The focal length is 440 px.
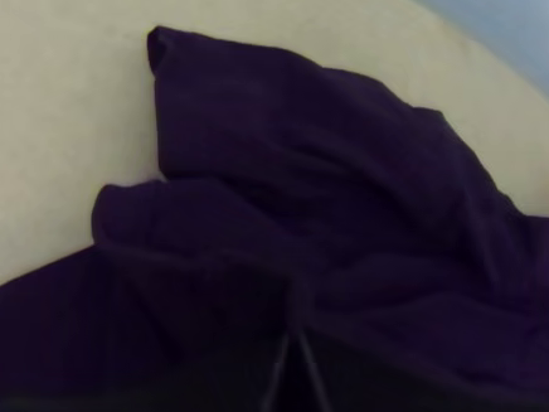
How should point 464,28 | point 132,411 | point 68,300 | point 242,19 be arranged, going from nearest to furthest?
1. point 132,411
2. point 68,300
3. point 242,19
4. point 464,28

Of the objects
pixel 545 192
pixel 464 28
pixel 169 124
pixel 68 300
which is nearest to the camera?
pixel 68 300

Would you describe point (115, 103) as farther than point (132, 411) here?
Yes

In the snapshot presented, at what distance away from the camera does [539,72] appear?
588mm

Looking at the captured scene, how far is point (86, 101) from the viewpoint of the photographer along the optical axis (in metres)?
0.199

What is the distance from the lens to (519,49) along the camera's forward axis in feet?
1.804

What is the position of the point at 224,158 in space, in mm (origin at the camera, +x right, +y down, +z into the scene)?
(-23, -22, 200)

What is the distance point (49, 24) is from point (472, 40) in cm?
38.4

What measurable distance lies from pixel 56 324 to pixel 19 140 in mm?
87

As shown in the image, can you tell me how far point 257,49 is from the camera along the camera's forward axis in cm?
22.6

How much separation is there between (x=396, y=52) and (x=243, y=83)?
16.4 centimetres

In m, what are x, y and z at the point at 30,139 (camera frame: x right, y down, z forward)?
(-0.115, -0.033, 0.181)

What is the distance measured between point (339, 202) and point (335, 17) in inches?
6.32

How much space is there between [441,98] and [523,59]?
1.194 ft

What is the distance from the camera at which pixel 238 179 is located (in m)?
0.201

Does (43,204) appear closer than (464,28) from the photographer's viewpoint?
Yes

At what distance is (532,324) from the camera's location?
22.3cm

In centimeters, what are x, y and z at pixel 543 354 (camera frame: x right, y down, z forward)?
(16.8, 9.1, 22.2)

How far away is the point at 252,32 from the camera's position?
0.841 feet

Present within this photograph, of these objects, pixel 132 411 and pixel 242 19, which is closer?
pixel 132 411

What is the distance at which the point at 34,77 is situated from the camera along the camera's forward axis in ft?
0.614

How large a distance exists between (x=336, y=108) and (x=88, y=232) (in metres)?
0.135

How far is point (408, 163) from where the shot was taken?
20.9cm
